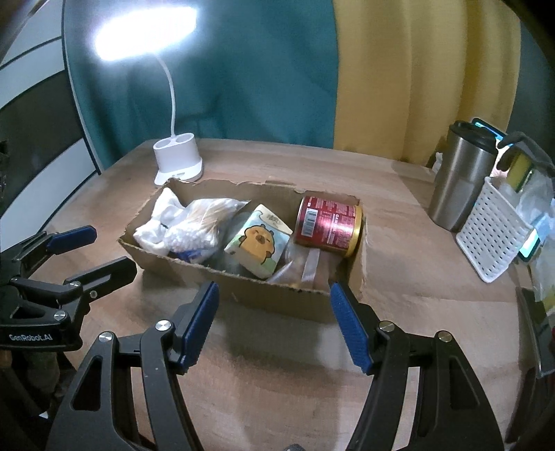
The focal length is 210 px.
Weighing the spot at pixel 240,68 against the spot at pixel 264,130 for camera distance, the nearer is the spot at pixel 240,68.
The estimated distance from the spot at pixel 303,274 to the spot at pixel 177,119 is 57 centimetres.
For the spot at pixel 303,274 versus the spot at pixel 177,119, the deeper object is the spot at pixel 177,119.
